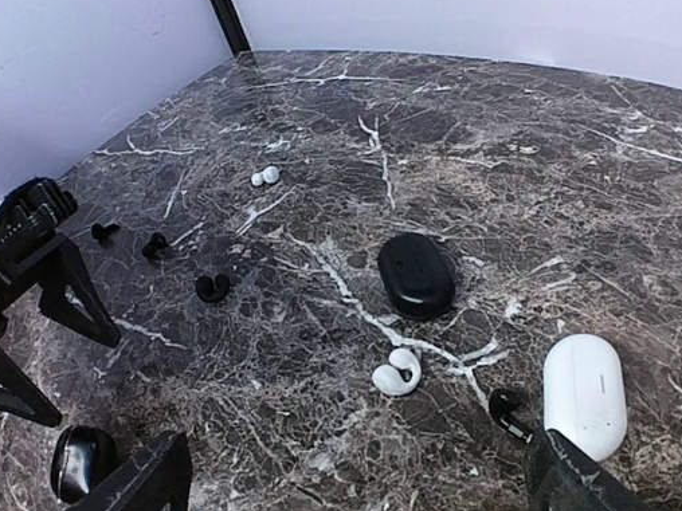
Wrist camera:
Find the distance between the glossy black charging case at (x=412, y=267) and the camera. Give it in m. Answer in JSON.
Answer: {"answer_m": 0.271}
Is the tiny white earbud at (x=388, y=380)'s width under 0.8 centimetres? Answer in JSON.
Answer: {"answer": false}
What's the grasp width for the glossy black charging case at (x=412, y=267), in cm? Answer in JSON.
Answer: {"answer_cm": 3.9}
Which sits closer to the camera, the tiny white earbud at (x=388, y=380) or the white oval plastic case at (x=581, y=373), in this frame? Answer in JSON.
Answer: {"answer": "white oval plastic case"}
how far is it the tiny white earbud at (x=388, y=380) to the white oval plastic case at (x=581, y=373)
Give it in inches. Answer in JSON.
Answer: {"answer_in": 3.9}
